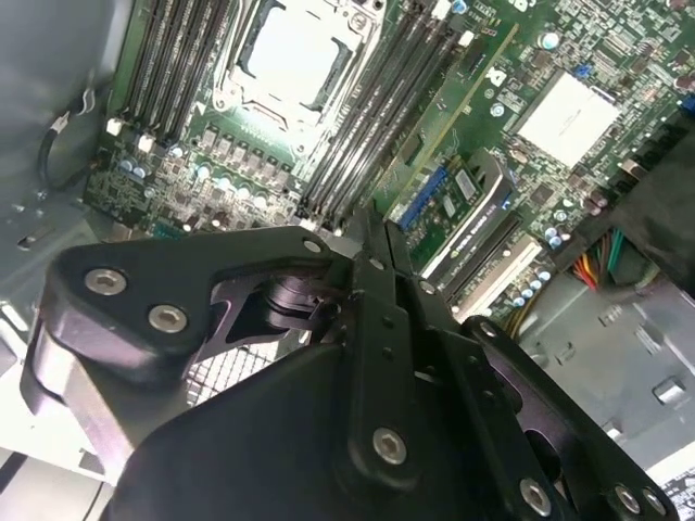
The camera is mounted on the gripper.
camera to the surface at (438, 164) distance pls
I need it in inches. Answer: 11.1 in
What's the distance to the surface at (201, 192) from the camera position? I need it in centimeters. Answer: 29.9 cm
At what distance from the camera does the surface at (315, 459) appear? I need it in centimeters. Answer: 6.5 cm
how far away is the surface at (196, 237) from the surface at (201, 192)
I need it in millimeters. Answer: 216 mm
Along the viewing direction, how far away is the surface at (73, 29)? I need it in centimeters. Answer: 20.8 cm
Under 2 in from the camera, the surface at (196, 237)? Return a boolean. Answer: False
